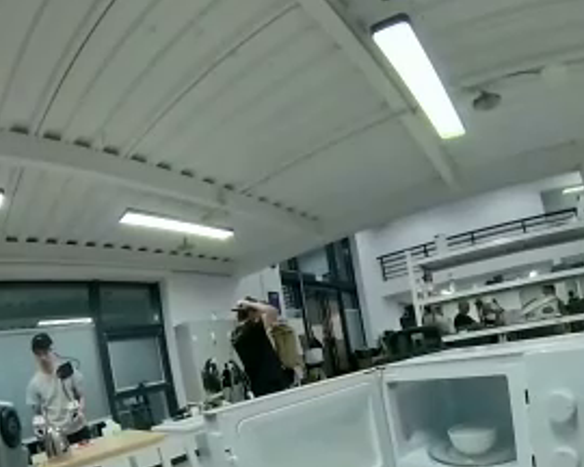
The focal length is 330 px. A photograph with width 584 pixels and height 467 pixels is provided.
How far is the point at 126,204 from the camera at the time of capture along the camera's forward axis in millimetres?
3600

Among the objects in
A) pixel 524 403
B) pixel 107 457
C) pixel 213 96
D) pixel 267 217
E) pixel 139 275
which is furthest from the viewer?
pixel 139 275

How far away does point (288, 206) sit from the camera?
421.4 cm

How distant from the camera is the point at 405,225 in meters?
5.071

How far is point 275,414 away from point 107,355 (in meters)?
4.662

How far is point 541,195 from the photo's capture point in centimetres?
396.3

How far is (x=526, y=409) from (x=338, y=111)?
8.765 ft

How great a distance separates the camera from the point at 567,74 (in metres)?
2.092

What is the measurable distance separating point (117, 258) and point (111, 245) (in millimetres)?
222

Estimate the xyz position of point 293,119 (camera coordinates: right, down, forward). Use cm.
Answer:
(-1.4, -89.9, 278.9)

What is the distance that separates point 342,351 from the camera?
15.987ft

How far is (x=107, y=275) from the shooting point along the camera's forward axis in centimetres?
454.8

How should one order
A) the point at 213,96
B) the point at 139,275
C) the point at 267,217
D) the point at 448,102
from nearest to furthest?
the point at 448,102 → the point at 213,96 → the point at 267,217 → the point at 139,275

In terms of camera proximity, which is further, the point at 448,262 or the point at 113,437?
the point at 448,262

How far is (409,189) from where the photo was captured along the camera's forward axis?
13.215 feet

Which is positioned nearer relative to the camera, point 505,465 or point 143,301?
point 505,465

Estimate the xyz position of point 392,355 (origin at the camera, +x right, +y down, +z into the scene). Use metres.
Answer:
(0.502, 0.615, 1.557)

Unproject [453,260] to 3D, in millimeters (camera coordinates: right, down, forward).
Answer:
(1605, 203, 3110)

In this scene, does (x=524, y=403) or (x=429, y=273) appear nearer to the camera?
(x=524, y=403)

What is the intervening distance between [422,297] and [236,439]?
10.121 feet

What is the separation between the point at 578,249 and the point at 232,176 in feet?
11.898

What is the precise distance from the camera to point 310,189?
3871 mm

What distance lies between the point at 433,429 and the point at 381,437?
179 millimetres
